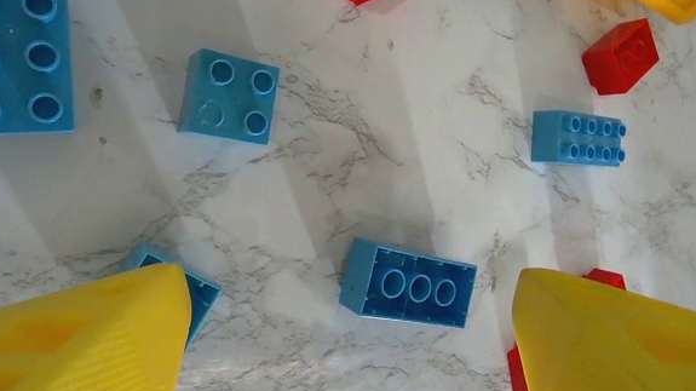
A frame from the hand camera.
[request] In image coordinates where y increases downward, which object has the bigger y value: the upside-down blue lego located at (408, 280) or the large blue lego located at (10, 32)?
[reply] the upside-down blue lego
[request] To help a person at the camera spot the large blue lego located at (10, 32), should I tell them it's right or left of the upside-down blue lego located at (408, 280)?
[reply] left
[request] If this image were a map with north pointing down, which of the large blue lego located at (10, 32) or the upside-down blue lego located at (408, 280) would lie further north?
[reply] the upside-down blue lego
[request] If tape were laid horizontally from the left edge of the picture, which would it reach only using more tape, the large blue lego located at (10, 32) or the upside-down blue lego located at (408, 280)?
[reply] the upside-down blue lego
